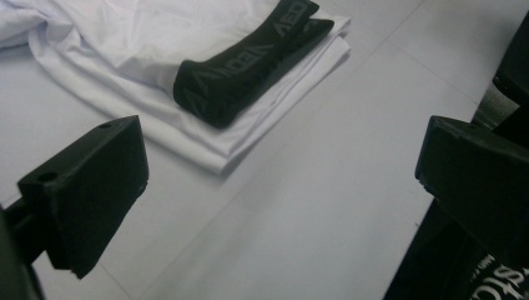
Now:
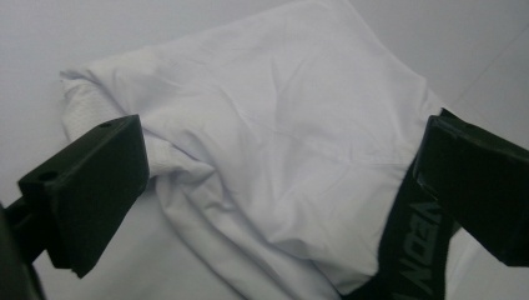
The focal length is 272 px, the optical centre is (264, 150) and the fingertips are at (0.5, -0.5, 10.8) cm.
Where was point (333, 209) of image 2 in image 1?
[176, 51]
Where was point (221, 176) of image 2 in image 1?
[77, 27]
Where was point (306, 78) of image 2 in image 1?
out of view
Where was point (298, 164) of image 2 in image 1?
[153, 28]
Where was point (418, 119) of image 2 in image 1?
[268, 1]
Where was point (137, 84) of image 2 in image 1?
out of view
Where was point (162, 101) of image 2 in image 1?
out of view
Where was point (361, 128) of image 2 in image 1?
[213, 7]
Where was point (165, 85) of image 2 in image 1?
out of view
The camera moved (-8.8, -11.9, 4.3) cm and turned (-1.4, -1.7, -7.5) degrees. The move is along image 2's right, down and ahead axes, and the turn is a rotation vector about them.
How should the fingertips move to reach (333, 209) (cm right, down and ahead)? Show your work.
In image 1: (176, 51)
Lens distortion: small
Corrected for the turn = (176, 51) rotated by (1.4, 1.7, 7.5) degrees = (198, 34)
Disparity in y = 34 - 209 = -175 px
Pixels from centre = 34 - 150 = -116 px
Depth = (focal length * move down - pixels from centre * move ahead) / disparity = (272 * (-11.9) - (-116) * 4.3) / (-175) = (-3236.8 - (-498.8)) / (-175) = -2738 / (-175) = 15.6 cm
Right of the camera = (x - centre x) * depth / focal length = (333 - 264) * 15.6 / 272 = 4.0 cm
Down from the camera = (y - centre y) * depth / focal length = (209 - 150) * 15.6 / 272 = 3.4 cm
From the fingertips = (right, down, depth) - fingertips = (4.0, 3.4, 15.6) - (0.5, -0.5, 10.8) = (3.5, 3.9, 4.8) cm
Between the fingers? no
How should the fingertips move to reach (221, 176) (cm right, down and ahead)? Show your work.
In image 1: (77, 27)
Lens distortion: small
Corrected for the turn = (77, 27) rotated by (1.4, 1.7, 7.5) degrees = (104, -1)
Disparity in y = -1 - 176 = -177 px
Pixels from centre = -1 - 150 = -151 px
Depth = (focal length * move down - pixels from centre * move ahead) / disparity = (272 * (-11.9) - (-151) * 4.3) / (-177) = (-3236.8 - (-649.3)) / (-177) = -2587.5 / (-177) = 14.6 cm
Right of the camera = (x - centre x) * depth / focal length = (221 - 264) * 14.6 / 272 = -2.3 cm
Down from the camera = (y - centre y) * depth / focal length = (176 - 150) * 14.6 / 272 = 1.4 cm
From the fingertips = (right, down, depth) - fingertips = (-2.3, 1.4, 14.6) - (0.5, -0.5, 10.8) = (-2.8, 1.9, 3.8) cm
Between the fingers? no
